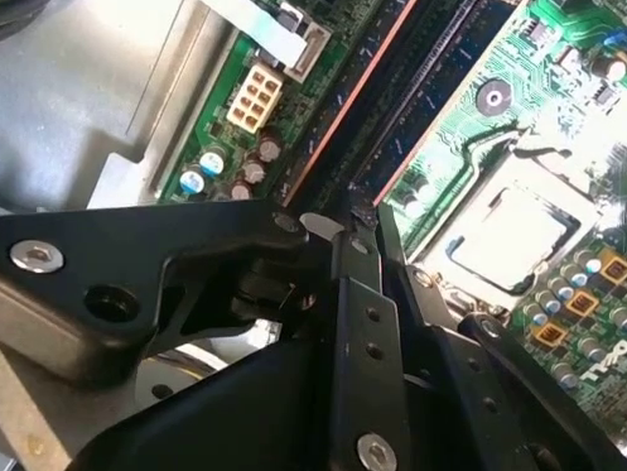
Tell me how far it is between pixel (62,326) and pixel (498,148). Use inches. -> about 5.9 inches
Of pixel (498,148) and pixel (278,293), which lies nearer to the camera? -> pixel (278,293)
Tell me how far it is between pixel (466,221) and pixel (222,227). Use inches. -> about 4.3 inches
